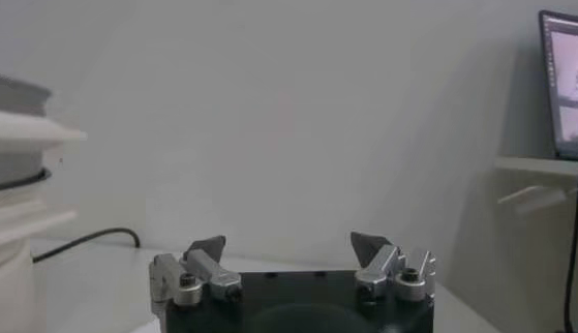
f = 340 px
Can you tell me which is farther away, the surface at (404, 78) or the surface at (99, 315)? The surface at (404, 78).
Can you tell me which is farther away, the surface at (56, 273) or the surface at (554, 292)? The surface at (554, 292).
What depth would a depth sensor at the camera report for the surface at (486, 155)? 61.6 centimetres.
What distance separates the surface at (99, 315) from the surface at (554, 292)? 76.1 centimetres.
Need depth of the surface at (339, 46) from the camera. 57.0 centimetres.
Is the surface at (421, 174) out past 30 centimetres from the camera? Yep.
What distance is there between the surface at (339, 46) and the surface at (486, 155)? 32.9 centimetres.
